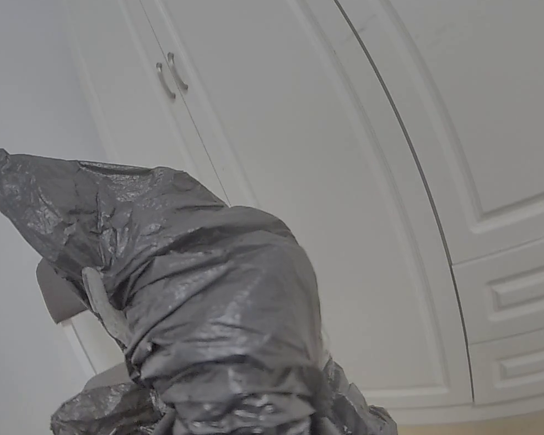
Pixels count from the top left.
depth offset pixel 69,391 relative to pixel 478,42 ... 0.330 meters
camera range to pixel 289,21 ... 0.480 meters
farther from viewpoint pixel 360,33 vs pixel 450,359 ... pixel 450,359
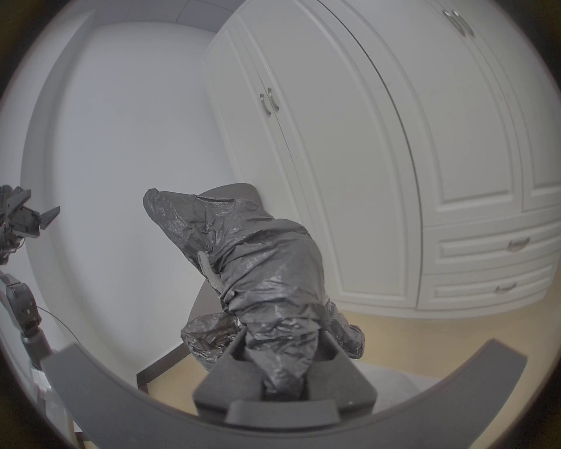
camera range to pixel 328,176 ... 0.512 meters
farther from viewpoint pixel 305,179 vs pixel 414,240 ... pixel 305,179
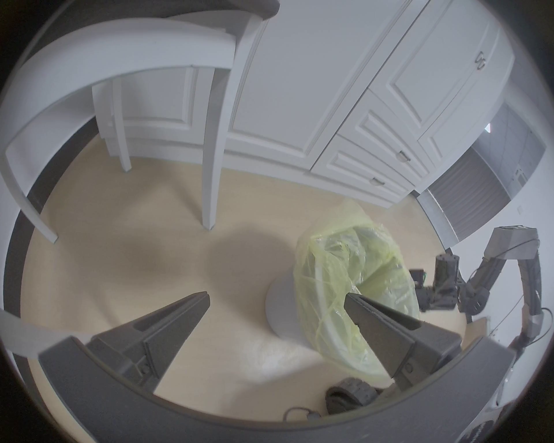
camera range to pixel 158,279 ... 0.261 meters
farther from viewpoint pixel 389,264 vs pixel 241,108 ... pixel 241,108
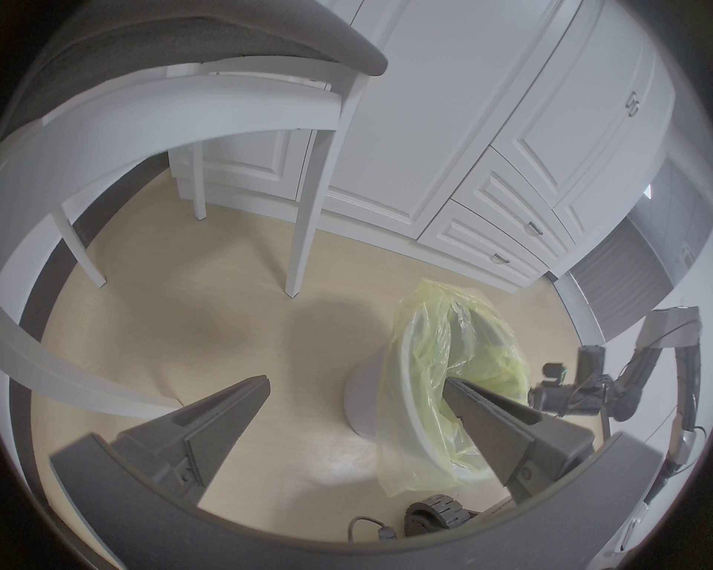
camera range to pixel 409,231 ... 0.593 meters
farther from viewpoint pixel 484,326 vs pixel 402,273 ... pixel 402,273
